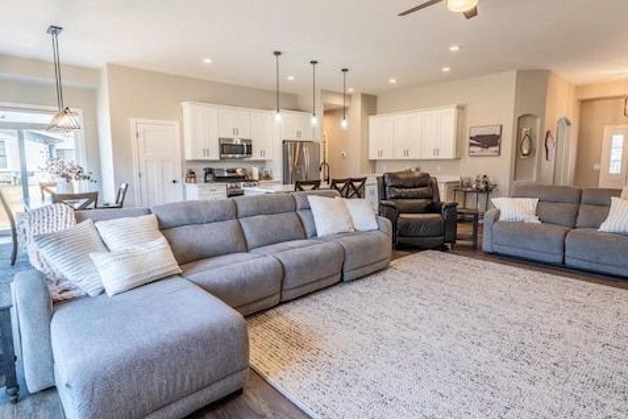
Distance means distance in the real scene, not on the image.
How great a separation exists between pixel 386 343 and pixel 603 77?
24.9ft

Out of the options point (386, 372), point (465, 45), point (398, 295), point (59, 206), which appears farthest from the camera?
point (465, 45)

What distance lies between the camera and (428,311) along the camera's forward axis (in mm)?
3014

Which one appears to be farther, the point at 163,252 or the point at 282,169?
the point at 282,169

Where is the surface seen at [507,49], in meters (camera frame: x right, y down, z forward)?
(2.76, -2.29, 5.03)

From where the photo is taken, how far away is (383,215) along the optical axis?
5.08 metres

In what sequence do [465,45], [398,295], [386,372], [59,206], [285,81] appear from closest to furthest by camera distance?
1. [386,372]
2. [59,206]
3. [398,295]
4. [465,45]
5. [285,81]

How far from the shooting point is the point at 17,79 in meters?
5.47

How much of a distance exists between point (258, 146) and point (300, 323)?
5111mm

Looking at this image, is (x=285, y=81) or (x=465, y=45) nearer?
(x=465, y=45)

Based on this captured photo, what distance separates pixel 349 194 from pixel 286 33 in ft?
8.49

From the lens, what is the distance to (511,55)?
536cm

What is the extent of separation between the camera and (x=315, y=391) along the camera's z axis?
201 cm

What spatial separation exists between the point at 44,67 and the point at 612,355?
742cm

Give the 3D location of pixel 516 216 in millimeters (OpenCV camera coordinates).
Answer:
(2634, 86, 4659)

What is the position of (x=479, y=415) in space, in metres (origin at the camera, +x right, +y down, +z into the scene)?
(0.83, 1.02, 1.82)

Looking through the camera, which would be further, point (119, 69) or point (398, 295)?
point (119, 69)

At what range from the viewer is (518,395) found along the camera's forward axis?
197 centimetres

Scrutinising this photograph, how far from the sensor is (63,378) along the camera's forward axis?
1527mm

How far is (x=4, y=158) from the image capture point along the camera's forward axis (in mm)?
5821

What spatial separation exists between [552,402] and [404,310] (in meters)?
1.24

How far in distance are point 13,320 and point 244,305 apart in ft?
4.97

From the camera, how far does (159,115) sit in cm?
611
